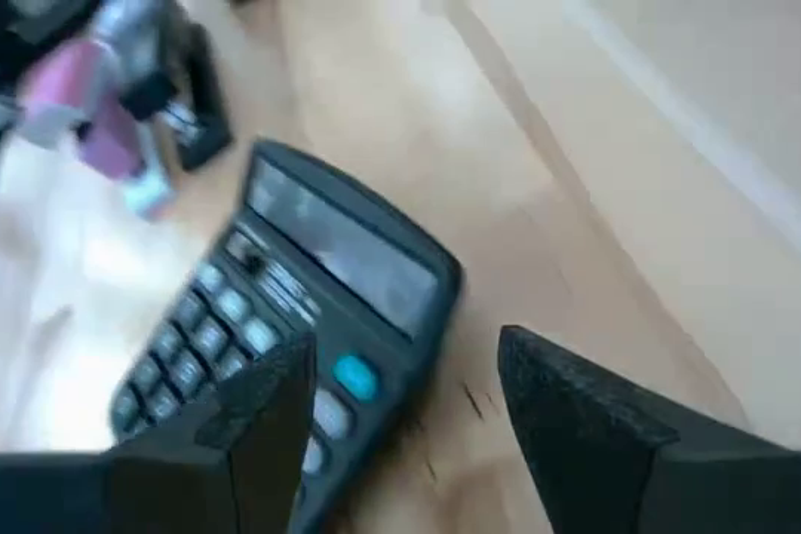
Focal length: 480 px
How far forward, along the gripper's axis, is the calculator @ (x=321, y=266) from the tips of the jaws?
A) 1.3 inches
B) 2.1 inches
C) 0.8 inches
B) 2.1 inches
Is the calculator on the gripper's right or left side?
A) right
B) left
B) left
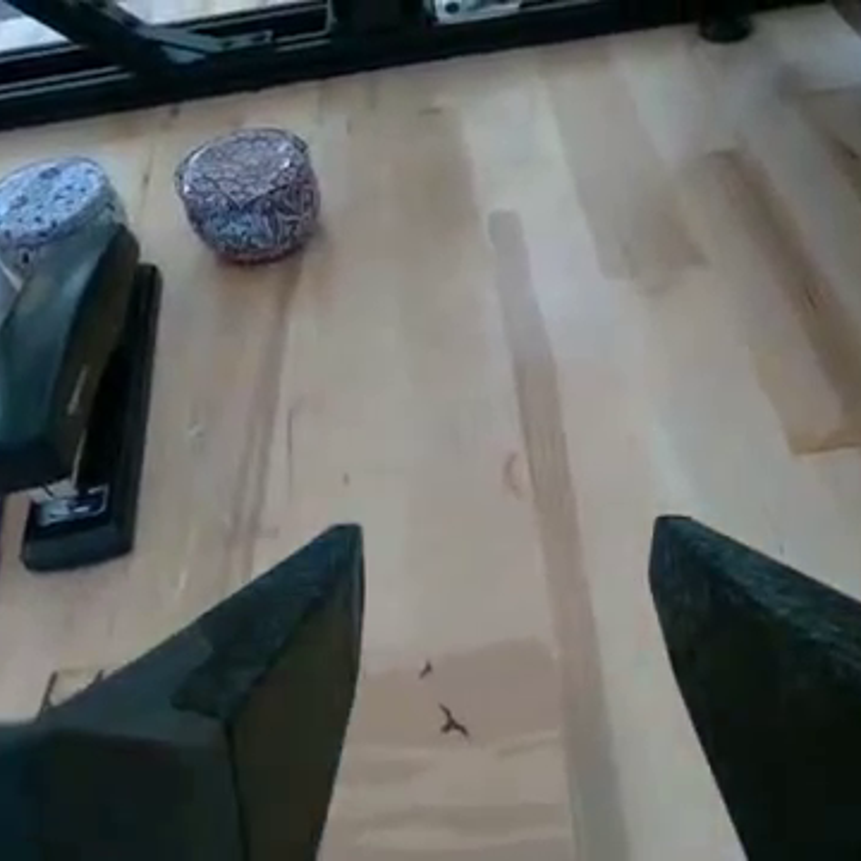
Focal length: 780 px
How far forward, along the gripper's axis, is the black stapler @ (x=51, y=446) from the tips of the jaws?
A) 4.8 inches
B) 3.1 inches
A) 4.8 inches
Is the black stapler @ (x=51, y=446) on the gripper's right or left side?
A) left
B) right
A) left
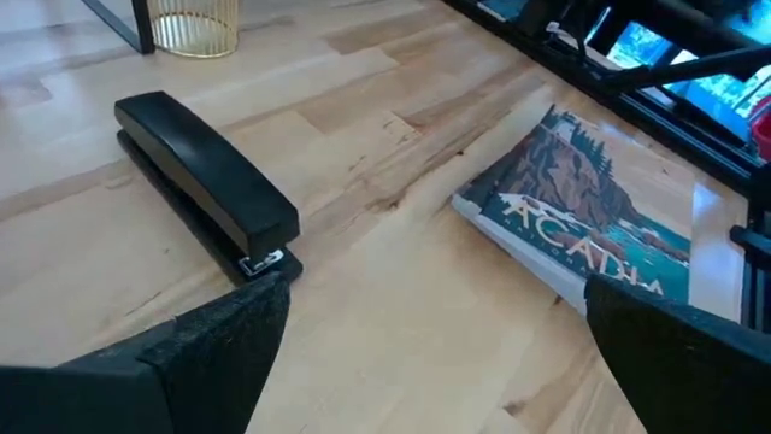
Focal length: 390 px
How far forward, along the gripper's axis, is the top book from the tips of the jaws?
A) 13.9 inches
B) 4.6 inches
C) 8.0 inches
D) 2.6 inches
C) 8.0 inches
Is the top book on the gripper's right or left side?
A) left
B) right
B) right
